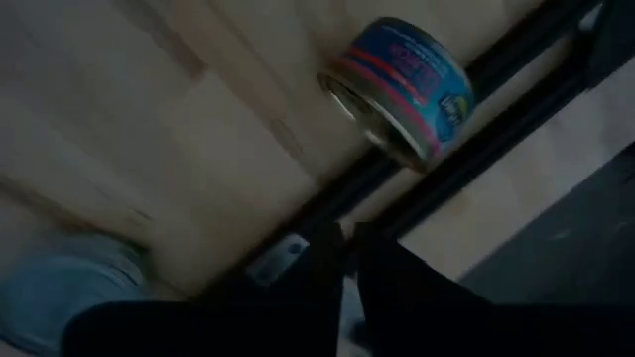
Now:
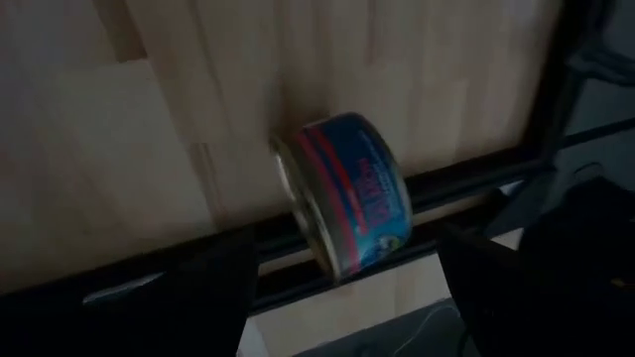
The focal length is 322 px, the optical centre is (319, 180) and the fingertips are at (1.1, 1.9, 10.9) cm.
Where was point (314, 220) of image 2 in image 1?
[381, 115]
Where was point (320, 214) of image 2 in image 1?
[381, 106]
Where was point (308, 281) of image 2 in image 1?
[416, 204]
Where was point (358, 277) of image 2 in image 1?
[466, 182]
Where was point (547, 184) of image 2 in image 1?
out of view
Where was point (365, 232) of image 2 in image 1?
[424, 102]
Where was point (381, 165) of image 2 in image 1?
[414, 42]
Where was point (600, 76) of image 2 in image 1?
out of view
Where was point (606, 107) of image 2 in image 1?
out of view
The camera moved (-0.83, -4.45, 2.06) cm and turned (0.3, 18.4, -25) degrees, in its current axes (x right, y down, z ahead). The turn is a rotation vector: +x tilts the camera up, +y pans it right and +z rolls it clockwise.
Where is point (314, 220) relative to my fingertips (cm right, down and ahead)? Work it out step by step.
Match in image 1: (381, 115)
Lens distortion: small
Without the rotation = (381, 115) rotated by (-0.3, -18.4, 25) degrees = (301, 128)
Parallax in y = 128 - 220 = -92 px
Pixels from centre = 128 - 180 = -52 px
Depth = (focal length * move down - pixels from centre * move ahead) / parallax = (322 * (-4.45) - (-52) * 2.06) / (-92) = (-1432.9 - (-107.12)) / (-92) = -1325.78 / (-92) = 14.4 cm
Right of the camera = (x - centre x) * depth / focal length = (314 - 319) * 14.4 / 322 = -0.2 cm
Down from the camera = (y - centre y) * depth / focal length = (220 - 180) * 14.4 / 322 = 1.8 cm
From the fingertips = (right, down, depth) - fingertips = (-0.2, 1.8, 14.4) - (1.1, 1.9, 10.9) = (-1.3, -0.1, 3.5) cm
If I closed now, would that point be between the fingertips? no
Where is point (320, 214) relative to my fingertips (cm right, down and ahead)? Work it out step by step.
Match in image 1: (381, 106)
Lens distortion: small
Without the rotation = (381, 106) rotated by (-0.3, -18.4, 25) degrees = (304, 120)
Parallax in y = 120 - 214 = -94 px
Pixels from centre = 120 - 180 = -60 px
Depth = (focal length * move down - pixels from centre * move ahead) / parallax = (322 * (-4.45) - (-60) * 2.06) / (-94) = (-1432.9 - (-123.6)) / (-94) = -1309.3 / (-94) = 13.9 cm
Right of the camera = (x - centre x) * depth / focal length = (320 - 319) * 13.9 / 322 = 0.0 cm
Down from the camera = (y - centre y) * depth / focal length = (214 - 180) * 13.9 / 322 = 1.5 cm
From the fingertips = (right, down, depth) - fingertips = (0.0, 1.5, 13.9) - (1.1, 1.9, 10.9) = (-1.1, -0.4, 3.0) cm
If I closed now, would that point be between the fingertips? no
